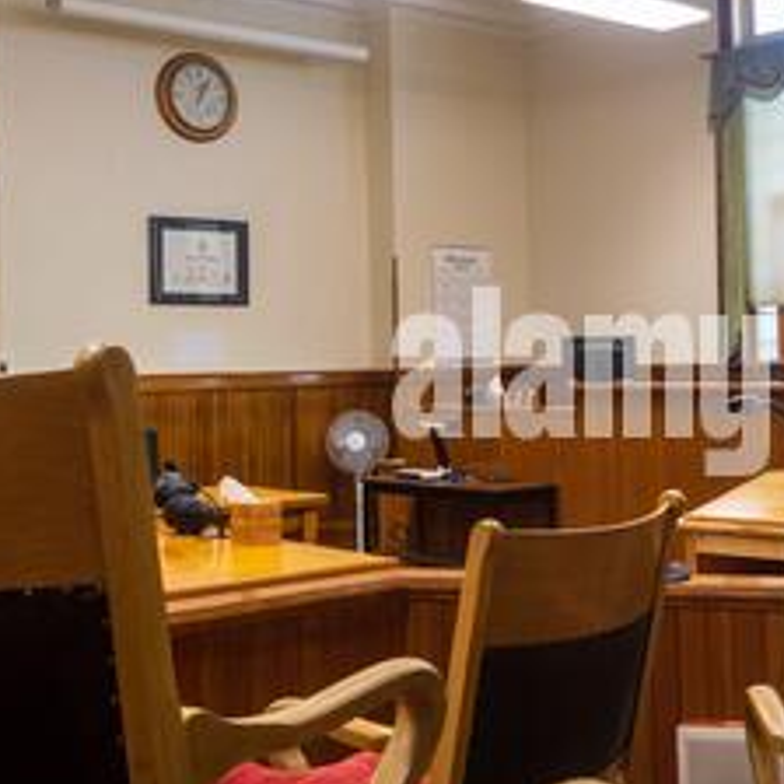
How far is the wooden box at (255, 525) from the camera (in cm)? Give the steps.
Opposite edges: (227, 522), (283, 522)
Real size ≈ 11.3 cm
Size in pixels = 283 − 227 = 56 px
Focal length ≈ 1250 px
Distance from the camera = focal length × real size / size in pixels = 1250 × 11.3 / 56 = 252.2 cm
